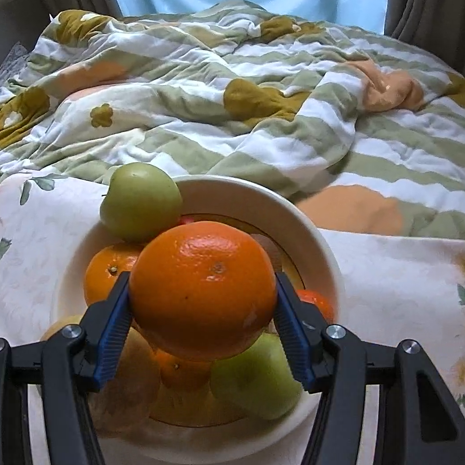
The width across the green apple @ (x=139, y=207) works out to 5.1 centimeters.
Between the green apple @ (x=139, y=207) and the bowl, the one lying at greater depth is the bowl.
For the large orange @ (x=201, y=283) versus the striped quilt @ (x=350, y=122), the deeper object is the striped quilt.
